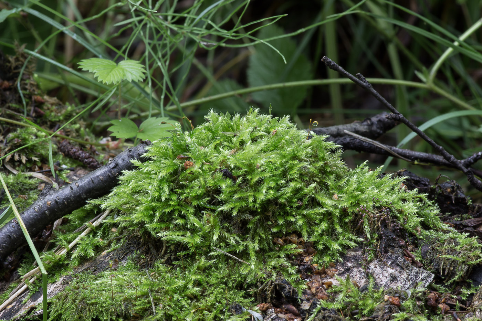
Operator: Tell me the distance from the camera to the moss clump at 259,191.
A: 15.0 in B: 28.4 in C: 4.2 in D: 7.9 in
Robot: D
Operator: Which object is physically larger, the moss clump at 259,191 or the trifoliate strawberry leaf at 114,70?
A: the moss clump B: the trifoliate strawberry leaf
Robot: A
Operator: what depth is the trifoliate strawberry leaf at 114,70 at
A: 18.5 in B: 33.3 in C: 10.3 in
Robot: C
